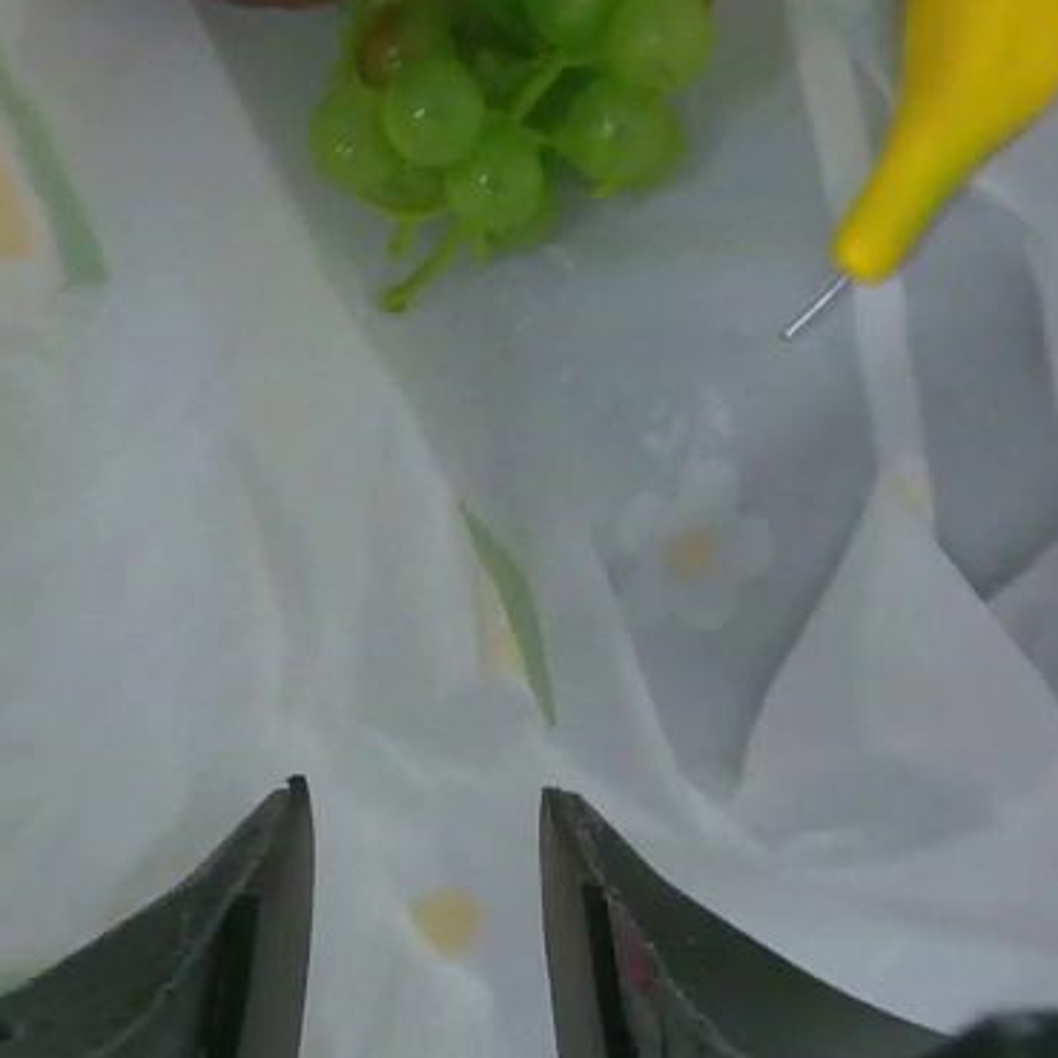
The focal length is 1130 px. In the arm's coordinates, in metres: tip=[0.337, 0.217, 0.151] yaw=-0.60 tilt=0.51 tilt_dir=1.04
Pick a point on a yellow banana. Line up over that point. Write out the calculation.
Yellow banana: at (999, 38)
Going straight down, the gripper lands at: (453, 550)
Gap right in the image ≈ 0.105 m
Gap up in the image ≈ 0.108 m
Image right, in the arm's axes = (cos(yaw), sin(yaw)) = (cos(-0.60), sin(-0.60)) = (0.825, -0.565)
Image up, in the arm's axes = (-sin(yaw), cos(yaw)) = (0.565, 0.825)
Move = gap right * image right + gap up * image up = 0.105 * (0.825, -0.565) + 0.108 * (0.565, 0.825) = (0.148, 0.030) m
Goal = tip + move = (0.337, 0.217) + (0.148, 0.030) = (0.485, 0.247) m
Length of the move = sqrt(0.148^2 + 0.030^2) = 0.151 m
Lined up before moving (within 0.02 m)? 0.151 >= 0.02, so no
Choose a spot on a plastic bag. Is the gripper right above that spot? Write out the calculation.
Plastic bag: at (4, 506)
Going straight down, the gripper lands at: (453, 550)
Gap right in the image ≈ -0.112 m
Gap up in the image ≈ 0.011 m
Image right, in the arm's axes = (cos(yaw), sin(yaw)) = (cos(-0.60), sin(-0.60)) = (0.825, -0.565)
Image up, in the arm's axes = (-sin(yaw), cos(yaw)) = (0.565, 0.825)
Move = gap right * image right + gap up * image up = -0.112 * (0.825, -0.565) + 0.011 * (0.565, 0.825) = (-0.086, 0.072) m
Goal = tip + move = (0.337, 0.217) + (-0.086, 0.072) = (0.251, 0.289) m
Length of the move = sqrt((-0.086)^2 + 0.072^2) = 0.112 m
Lined up (within 0.02 m)? 0.112 >= 0.02, so no
